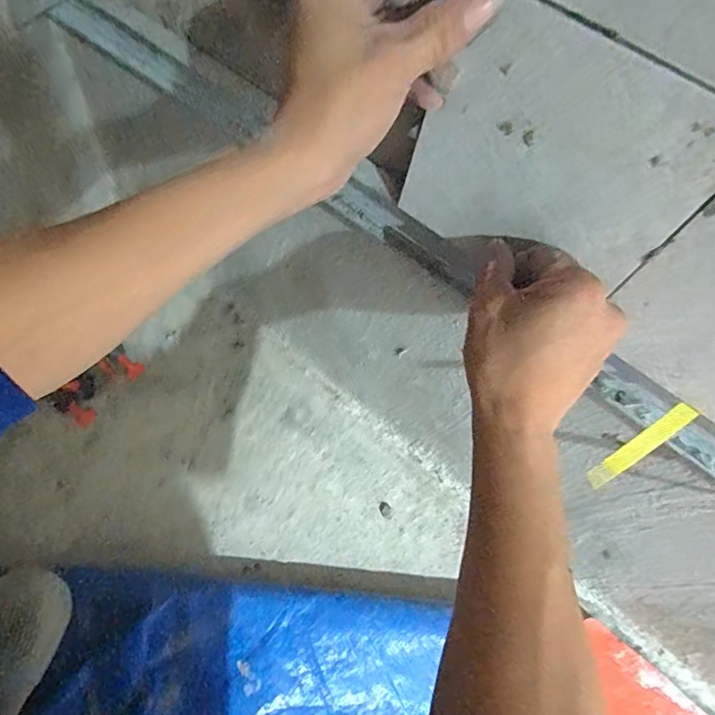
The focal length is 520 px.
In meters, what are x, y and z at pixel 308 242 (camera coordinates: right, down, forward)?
(-0.054, -0.115, 0.538)

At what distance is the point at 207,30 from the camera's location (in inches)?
16.66

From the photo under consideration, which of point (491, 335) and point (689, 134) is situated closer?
point (689, 134)

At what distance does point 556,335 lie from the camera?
0.29 m

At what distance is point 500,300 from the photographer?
309 millimetres

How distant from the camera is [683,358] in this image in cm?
33.0

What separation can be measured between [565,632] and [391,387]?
0.40m

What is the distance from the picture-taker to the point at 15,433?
2.040 feet

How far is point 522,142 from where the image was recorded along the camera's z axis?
30.2cm

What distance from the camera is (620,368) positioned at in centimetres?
39.5

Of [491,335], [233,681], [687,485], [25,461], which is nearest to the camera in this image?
[491,335]

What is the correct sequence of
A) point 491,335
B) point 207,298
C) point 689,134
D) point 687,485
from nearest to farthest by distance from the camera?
point 689,134 < point 491,335 < point 687,485 < point 207,298

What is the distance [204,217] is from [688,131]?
0.713ft

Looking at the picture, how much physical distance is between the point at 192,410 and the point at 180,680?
1.074 ft

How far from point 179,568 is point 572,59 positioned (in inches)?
23.77

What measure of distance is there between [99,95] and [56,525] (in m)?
0.54

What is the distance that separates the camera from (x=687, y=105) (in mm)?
245

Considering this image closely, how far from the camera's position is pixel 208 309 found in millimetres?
745

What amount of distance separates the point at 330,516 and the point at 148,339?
0.36m

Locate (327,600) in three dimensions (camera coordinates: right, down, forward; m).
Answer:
(-0.037, 0.279, 0.568)

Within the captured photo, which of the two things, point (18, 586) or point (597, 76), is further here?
point (18, 586)

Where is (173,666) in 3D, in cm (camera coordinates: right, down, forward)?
(-20.6, 34.6, 52.9)

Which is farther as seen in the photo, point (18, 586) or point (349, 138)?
point (18, 586)
